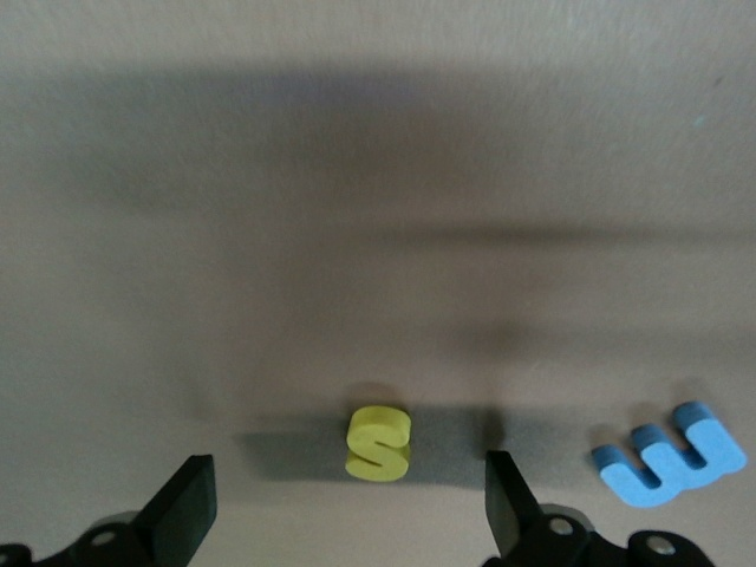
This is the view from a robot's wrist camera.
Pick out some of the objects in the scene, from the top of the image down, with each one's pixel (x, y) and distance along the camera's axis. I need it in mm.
- yellow letter S: [378, 437], 136 mm
- blue letter W: [714, 453], 128 mm

